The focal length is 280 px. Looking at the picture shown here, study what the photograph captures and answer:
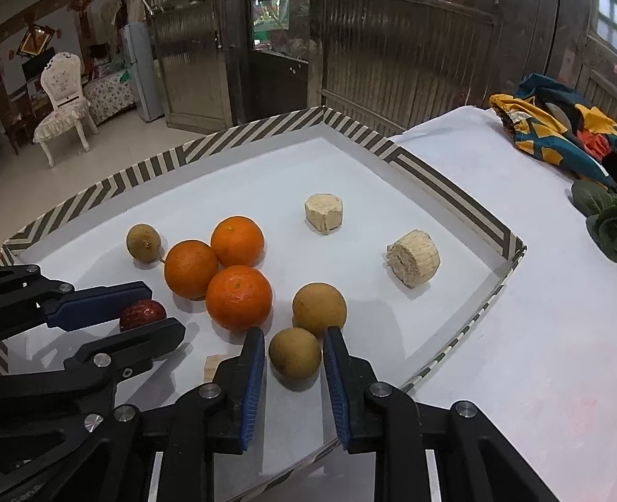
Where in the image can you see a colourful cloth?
(563,136)

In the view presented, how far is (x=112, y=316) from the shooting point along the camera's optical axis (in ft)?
0.382

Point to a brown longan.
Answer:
(294, 358)

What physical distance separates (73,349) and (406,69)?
2.973 ft

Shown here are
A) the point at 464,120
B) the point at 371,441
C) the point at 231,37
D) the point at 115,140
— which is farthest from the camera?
the point at 115,140

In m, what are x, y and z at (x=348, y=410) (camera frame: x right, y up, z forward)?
(0.012, -0.045, 0.072)

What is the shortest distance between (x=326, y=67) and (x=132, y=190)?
982 mm

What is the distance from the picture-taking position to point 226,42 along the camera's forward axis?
131.4 centimetres

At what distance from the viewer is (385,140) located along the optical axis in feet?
0.724

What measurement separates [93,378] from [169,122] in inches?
99.22

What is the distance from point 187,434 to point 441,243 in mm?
195

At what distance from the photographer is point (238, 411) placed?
7.0cm

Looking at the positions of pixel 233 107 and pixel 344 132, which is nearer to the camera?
pixel 344 132

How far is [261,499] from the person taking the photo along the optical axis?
0.294 feet

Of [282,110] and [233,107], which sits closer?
[282,110]

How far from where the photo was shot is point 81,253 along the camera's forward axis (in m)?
0.171

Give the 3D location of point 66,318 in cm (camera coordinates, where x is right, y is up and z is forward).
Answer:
(-11.0, -3.0, 9.2)

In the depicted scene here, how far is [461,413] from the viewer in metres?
0.064

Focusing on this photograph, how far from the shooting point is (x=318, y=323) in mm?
129
